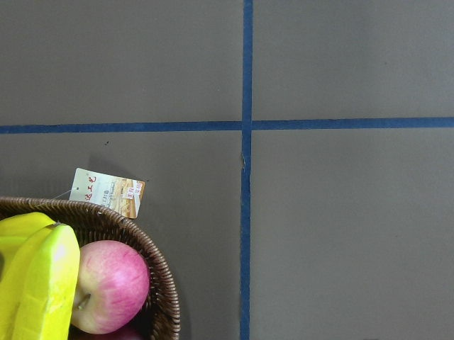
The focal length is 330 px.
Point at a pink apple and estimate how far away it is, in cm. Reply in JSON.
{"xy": [109, 287], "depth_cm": 28.1}
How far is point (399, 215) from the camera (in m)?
0.325
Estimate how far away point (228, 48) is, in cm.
35.4
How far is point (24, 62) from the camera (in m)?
0.391
